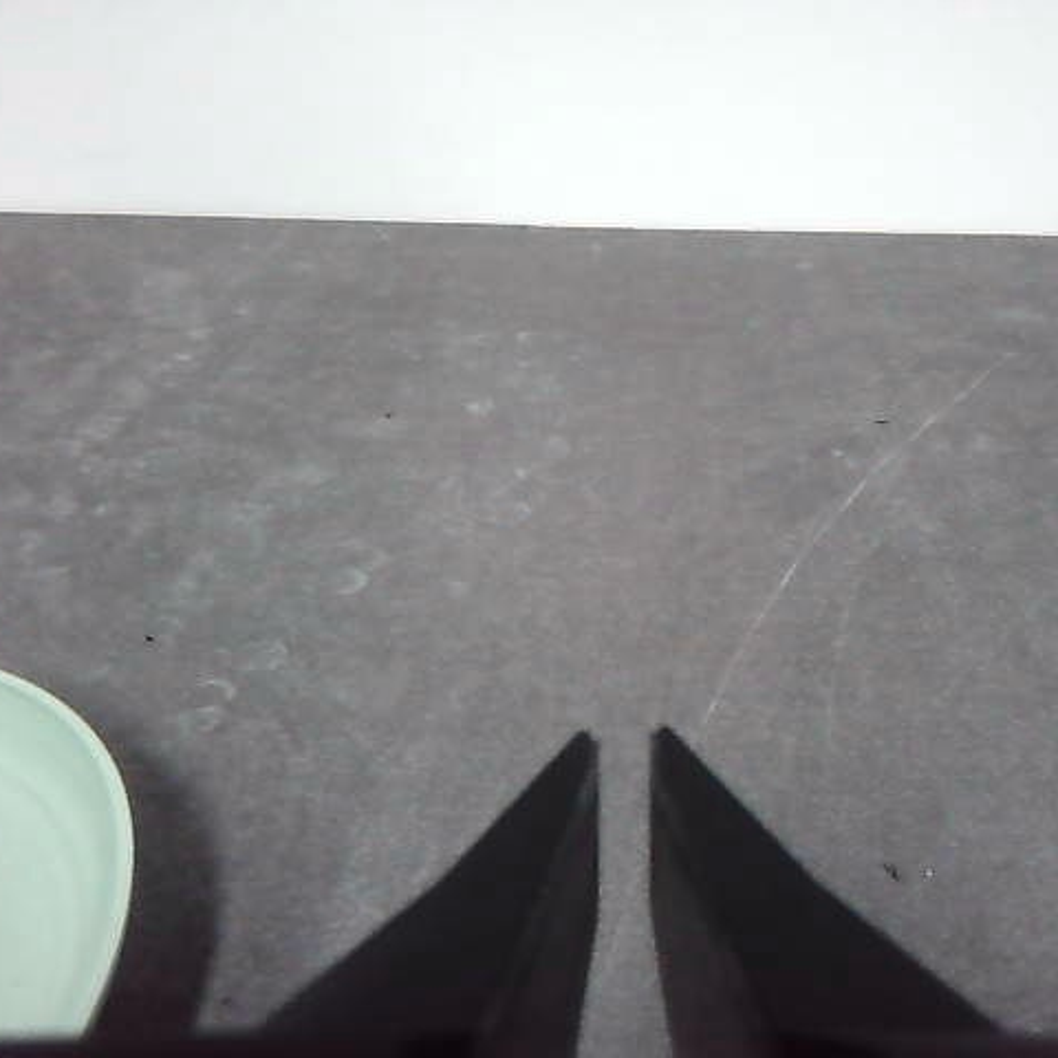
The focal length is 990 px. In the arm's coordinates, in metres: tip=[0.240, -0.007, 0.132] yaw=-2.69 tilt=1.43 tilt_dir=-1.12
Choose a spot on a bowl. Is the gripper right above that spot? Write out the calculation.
Bowl: pixel (16, 816)
Spot straight below the gripper: below the image
Offset right in the image ≈ -0.151 m
Offset up in the image ≈ 0.087 m
Image right, in the arm's axes = (cos(yaw), sin(yaw)) = (cos(-2.69), sin(-2.69)) = (-0.900, -0.436)
Image up, in the arm's axes = (-sin(yaw), cos(yaw)) = (0.436, -0.900)
Move = offset right * image right + offset up * image up = -0.151 * (-0.900, -0.436) + 0.087 * (0.436, -0.900) = (0.174, -0.012) m
Target = tip + move = (0.240, -0.007) + (0.174, -0.012) = (0.414, -0.019) m
Length of the move = sqrt(0.174^2 + (-0.012)^2) = 0.174 m
Lined up (within 0.02 m)? 0.174 >= 0.02, so no
